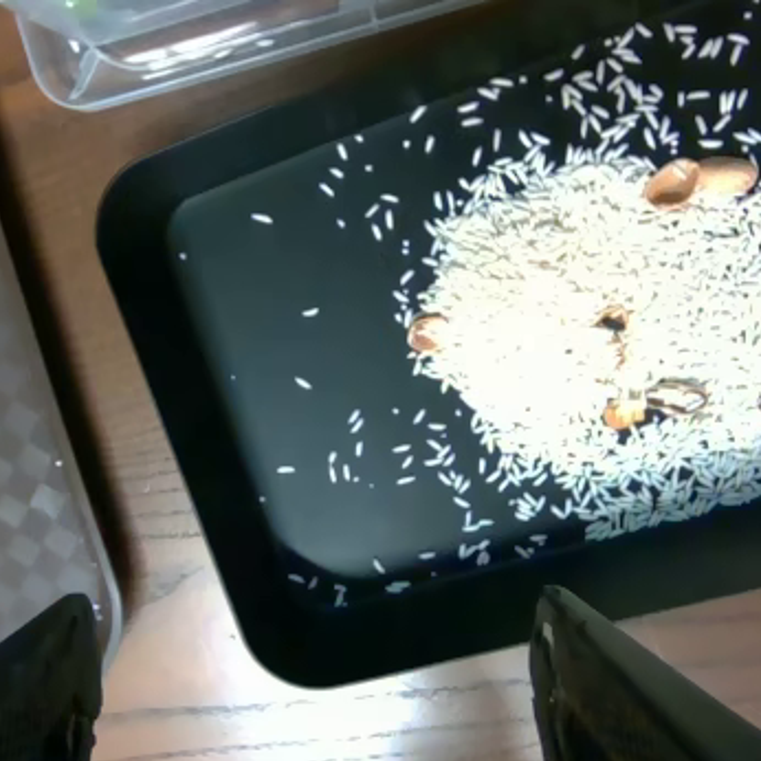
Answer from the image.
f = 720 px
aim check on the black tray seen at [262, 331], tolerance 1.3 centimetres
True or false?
False.
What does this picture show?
A black tray on a wooden surface holds a heap of white rice with a few brownish-orange objects in it, with parts of other containers and dark gripper fingers at the edges.
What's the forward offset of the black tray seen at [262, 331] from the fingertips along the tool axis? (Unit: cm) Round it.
18
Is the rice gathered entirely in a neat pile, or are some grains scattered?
Some grains are scattered
